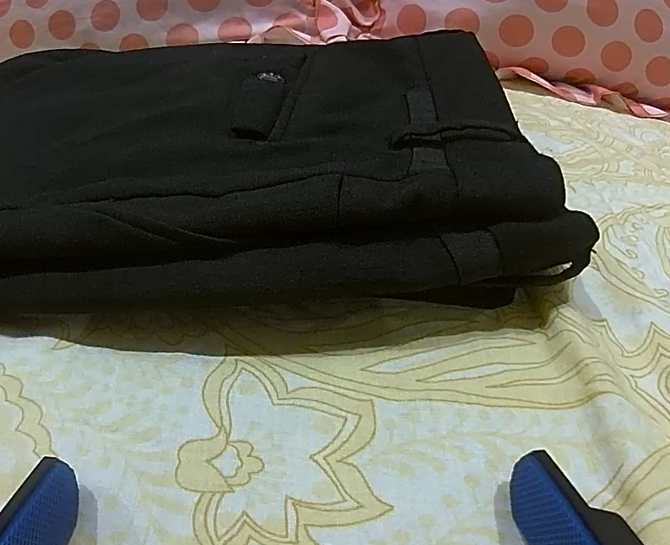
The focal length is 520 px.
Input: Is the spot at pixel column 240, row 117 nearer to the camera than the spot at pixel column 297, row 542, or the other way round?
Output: the spot at pixel column 297, row 542
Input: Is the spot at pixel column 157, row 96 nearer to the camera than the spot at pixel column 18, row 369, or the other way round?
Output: the spot at pixel column 18, row 369
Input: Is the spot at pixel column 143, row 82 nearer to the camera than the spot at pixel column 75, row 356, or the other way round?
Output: the spot at pixel column 75, row 356
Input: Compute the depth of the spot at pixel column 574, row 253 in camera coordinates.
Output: about 152 millimeters
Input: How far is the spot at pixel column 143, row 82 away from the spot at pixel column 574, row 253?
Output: about 236 millimeters
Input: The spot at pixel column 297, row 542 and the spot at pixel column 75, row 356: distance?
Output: about 89 millimeters
